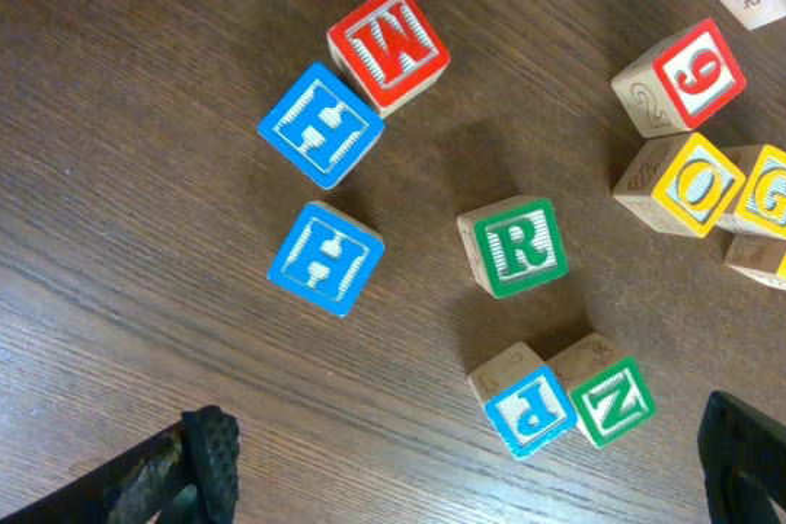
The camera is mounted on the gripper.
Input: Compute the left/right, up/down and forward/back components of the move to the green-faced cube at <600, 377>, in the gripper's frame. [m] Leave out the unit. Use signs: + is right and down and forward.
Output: [0.059, 0.051, 0.077]
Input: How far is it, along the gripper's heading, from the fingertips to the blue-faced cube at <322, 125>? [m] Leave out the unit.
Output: 0.087
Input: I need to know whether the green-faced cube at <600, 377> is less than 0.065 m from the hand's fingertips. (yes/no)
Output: no
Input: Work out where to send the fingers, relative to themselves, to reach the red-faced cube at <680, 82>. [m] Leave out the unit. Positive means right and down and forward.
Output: [0.085, -0.056, 0.115]
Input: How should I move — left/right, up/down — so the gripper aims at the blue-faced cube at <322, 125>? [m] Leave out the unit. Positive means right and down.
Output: [-0.042, -0.045]
